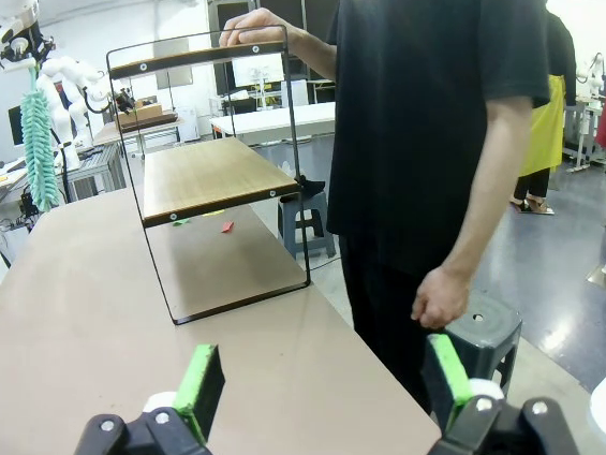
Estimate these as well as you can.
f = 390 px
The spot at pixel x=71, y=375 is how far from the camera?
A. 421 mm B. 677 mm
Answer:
A.
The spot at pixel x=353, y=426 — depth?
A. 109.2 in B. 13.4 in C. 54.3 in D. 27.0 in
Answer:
B.
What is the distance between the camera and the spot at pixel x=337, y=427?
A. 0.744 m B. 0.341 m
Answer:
B.
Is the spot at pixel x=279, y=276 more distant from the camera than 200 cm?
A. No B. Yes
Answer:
A.
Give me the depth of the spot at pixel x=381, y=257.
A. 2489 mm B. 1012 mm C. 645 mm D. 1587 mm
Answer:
C.
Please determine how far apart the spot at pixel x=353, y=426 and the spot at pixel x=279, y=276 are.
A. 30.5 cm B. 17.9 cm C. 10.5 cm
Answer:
A.
